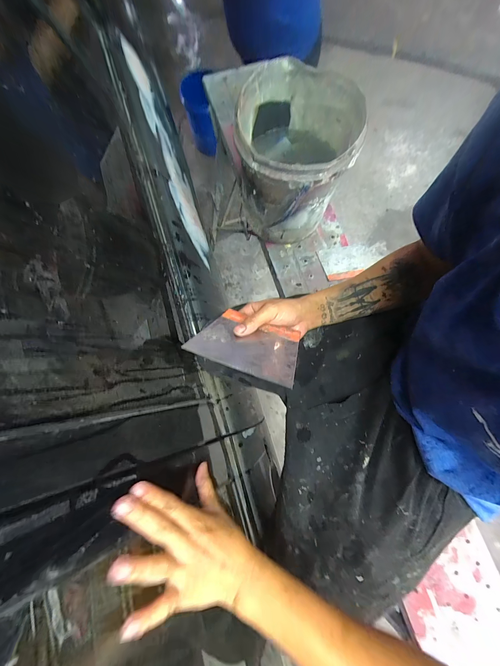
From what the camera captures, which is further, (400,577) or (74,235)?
(400,577)

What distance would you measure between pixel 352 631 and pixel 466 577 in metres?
0.657

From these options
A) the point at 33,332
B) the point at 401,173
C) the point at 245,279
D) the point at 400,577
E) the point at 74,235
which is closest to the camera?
the point at 33,332

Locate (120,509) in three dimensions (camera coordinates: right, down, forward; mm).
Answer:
(-116, 158, 236)

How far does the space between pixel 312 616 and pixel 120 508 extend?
0.214m

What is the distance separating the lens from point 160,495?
276 millimetres

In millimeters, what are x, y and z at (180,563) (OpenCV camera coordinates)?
(-68, 228, 260)

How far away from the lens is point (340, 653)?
9.20 inches

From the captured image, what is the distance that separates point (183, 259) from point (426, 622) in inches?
40.01

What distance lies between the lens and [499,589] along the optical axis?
64.0 cm

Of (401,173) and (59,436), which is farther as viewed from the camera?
(401,173)

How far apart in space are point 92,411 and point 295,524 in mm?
356

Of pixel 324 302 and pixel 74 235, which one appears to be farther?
pixel 324 302

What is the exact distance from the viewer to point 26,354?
0.726 feet

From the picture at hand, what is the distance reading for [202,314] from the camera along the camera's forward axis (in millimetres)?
554

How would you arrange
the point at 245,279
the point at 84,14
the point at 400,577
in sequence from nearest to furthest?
the point at 400,577, the point at 84,14, the point at 245,279

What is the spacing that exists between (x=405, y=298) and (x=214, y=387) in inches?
14.44

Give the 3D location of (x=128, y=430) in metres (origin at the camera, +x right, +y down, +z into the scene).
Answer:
(-0.131, 0.105, 0.284)

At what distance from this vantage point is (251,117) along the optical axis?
64.3 cm

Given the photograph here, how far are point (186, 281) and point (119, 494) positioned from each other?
400 millimetres

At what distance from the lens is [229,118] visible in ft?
2.957

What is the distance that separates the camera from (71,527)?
202 millimetres

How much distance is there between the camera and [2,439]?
0.183m
